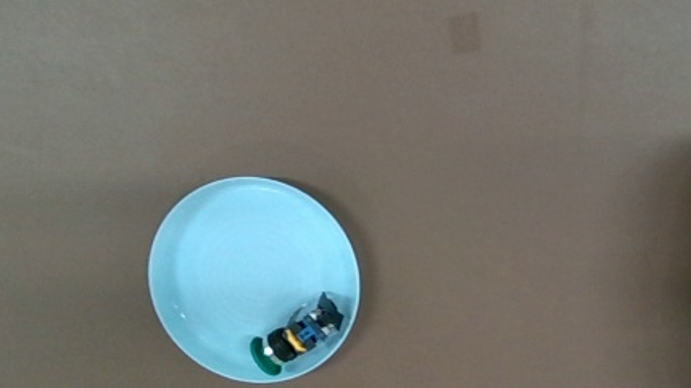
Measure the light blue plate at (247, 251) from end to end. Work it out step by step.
Actual span ≈ 18.3 cm
Endpoints: (177, 203), (329, 355)
Apparent span = √((329 - 177)² + (355 - 203)²) = 215 px
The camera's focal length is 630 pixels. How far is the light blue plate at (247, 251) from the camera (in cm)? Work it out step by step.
Depth = focal length · actual span / apparent span = 630 · 18.3 / 215 = 53.6 cm
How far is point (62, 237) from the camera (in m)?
0.560
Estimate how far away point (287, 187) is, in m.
0.513
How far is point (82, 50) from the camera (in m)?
0.524
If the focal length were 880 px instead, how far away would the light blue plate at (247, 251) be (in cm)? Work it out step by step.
Depth = focal length · actual span / apparent span = 880 · 18.3 / 215 = 74.9 cm
